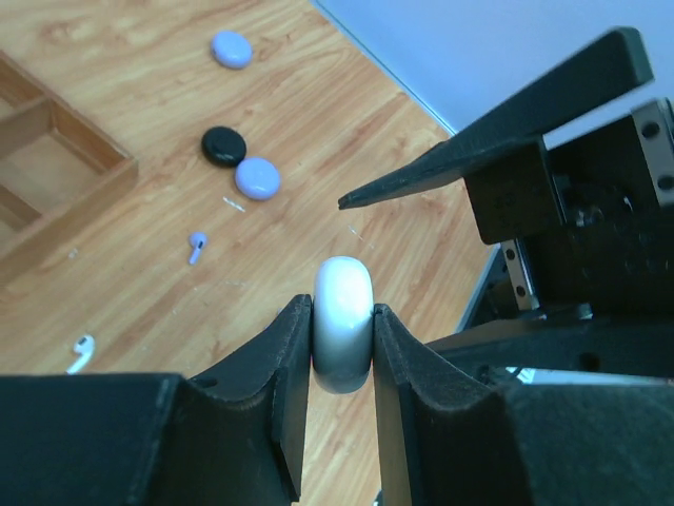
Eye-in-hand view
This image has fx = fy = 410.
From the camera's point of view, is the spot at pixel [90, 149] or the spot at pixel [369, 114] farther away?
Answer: spot at pixel [369, 114]
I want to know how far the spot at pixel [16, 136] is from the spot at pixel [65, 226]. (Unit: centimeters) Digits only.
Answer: 9.4
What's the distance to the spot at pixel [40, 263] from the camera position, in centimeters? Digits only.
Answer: 33.5
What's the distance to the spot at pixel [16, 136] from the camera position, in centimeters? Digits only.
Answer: 34.6
